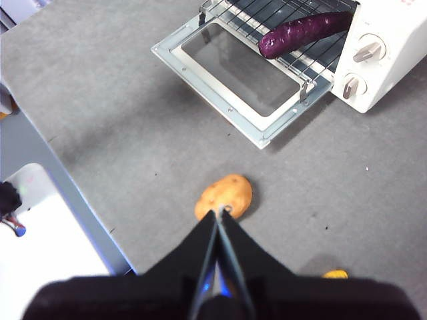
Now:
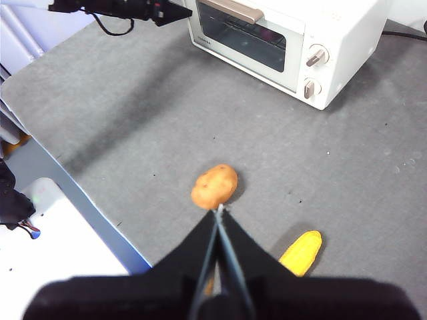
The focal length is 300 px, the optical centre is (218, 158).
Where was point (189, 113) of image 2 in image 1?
[202, 100]
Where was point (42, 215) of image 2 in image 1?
[29, 209]
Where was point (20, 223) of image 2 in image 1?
[4, 217]
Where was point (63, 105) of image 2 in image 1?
[58, 76]
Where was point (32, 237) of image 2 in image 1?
[17, 234]
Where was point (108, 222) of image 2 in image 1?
[100, 226]
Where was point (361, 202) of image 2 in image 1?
[401, 237]
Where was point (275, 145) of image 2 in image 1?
[302, 152]
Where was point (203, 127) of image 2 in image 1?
[217, 119]
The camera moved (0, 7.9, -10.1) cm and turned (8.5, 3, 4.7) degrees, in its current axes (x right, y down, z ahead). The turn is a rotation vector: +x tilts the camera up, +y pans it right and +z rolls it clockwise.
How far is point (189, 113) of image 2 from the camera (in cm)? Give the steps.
Same point in image 1: (202, 100)
Lens distortion: small
Corrected for the turn = (202, 100) rotated by (-8.5, -3, -4.7) degrees = (184, 147)
Shift in y = 147 - 113 = 34 px
Pixels from centre = 147 - 158 = -11 px
Depth = (focal length × move down - pixels from centre × move ahead) / shift = (300 × 7.9 - (-11) × (-10.1)) / 34 = (2370 - 111.1) / 34 = 2258.9 / 34 = 66.4 cm
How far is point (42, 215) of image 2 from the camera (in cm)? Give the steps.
Same point in image 1: (29, 209)
Lens distortion: small
Corrected for the turn = (29, 209) rotated by (-8.5, -3, -4.7) degrees = (5, 277)
Shift in y = 277 - 215 = 62 px
Pixels from centre = 277 - 158 = 119 px
Depth = (focal length × move down - pixels from centre × move ahead) / shift = (300 × 7.9 - 119 × (-10.1)) / 62 = (2370 - (-1201.9)) / 62 = 3571.9 / 62 = 57.6 cm
